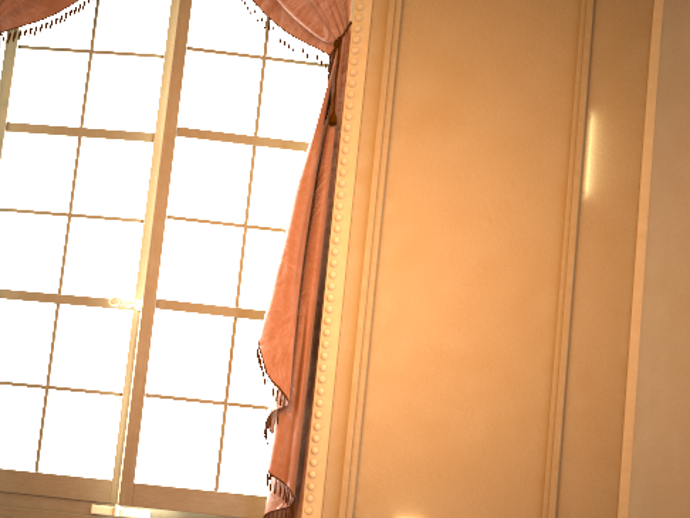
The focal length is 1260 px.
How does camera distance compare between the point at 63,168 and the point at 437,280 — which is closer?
the point at 437,280

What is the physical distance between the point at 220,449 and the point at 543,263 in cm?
128

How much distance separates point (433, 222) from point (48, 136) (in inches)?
59.4

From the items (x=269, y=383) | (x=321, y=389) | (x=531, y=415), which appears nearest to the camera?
(x=531, y=415)

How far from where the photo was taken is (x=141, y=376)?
431 centimetres

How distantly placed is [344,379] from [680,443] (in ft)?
3.50

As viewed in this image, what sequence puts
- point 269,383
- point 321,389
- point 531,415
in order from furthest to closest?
point 269,383 > point 321,389 > point 531,415

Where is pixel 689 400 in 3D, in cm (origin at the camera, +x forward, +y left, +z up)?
(384, -104, -43)

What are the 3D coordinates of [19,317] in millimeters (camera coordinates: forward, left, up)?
(4508, 1177, -211)

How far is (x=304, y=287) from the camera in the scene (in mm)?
4153

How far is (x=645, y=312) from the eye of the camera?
3754 millimetres

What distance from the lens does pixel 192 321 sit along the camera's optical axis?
14.4 ft

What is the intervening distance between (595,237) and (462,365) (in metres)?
0.57

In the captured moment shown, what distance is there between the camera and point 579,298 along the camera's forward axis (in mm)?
3847

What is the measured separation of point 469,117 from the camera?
4.14 meters

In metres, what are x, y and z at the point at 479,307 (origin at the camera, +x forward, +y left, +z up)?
(3.99, -0.42, -0.15)

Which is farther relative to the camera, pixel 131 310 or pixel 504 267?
pixel 131 310

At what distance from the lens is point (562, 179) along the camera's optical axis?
395 cm

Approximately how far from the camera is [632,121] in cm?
388

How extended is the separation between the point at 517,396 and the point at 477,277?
0.40 meters

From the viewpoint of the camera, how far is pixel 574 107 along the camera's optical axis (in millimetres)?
3971

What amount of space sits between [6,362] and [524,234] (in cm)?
190

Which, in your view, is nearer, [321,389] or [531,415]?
[531,415]
